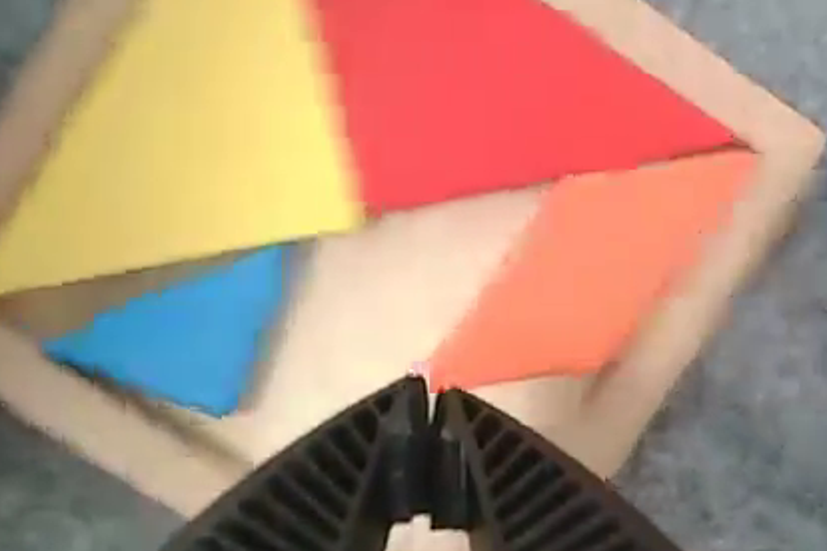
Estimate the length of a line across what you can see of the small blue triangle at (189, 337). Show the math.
Real size ≈ 2.7 cm
Edges: (165, 284), (223, 413)
Apparent size = sqrt((223 - 165)^2 + (413 - 284)^2) = 141 px
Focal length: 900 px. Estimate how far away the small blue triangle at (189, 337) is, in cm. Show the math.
Depth = focal length * real size / apparent size = 900 * 2.7 / 141 = 17.2 cm
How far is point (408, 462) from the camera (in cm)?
11.4
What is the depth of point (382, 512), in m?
0.112
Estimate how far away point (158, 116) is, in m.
0.167
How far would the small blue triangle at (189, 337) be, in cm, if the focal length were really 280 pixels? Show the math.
Depth = focal length * real size / apparent size = 280 * 2.7 / 141 = 5.4 cm
